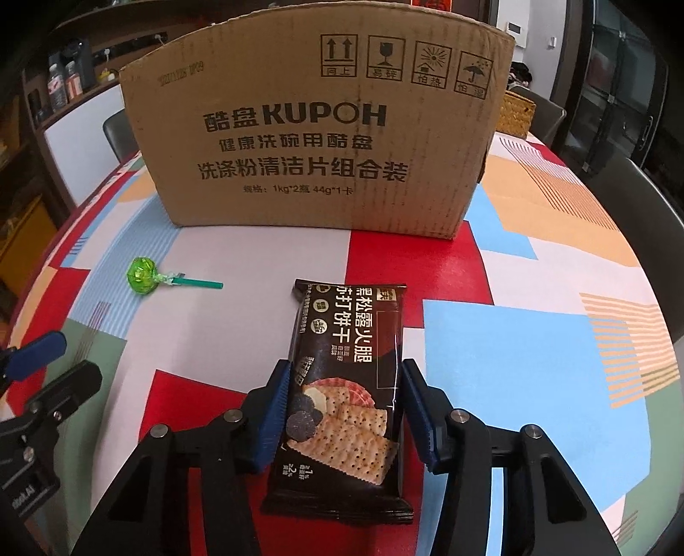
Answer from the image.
[INFO] distance the black soda-cracker packet at (346, 385) to the surface at (165, 381): 10 centimeters
[INFO] the cardboard box at (316, 141) minus the surface at (221, 425) depth: 5 centimeters
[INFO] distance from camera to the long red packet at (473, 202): long red packet not visible
[INFO] the patchwork tablecloth at (513, 350) depth value: 13 centimeters
[INFO] more remote of the surface at (135, 276) and the surface at (372, 87): the surface at (135, 276)
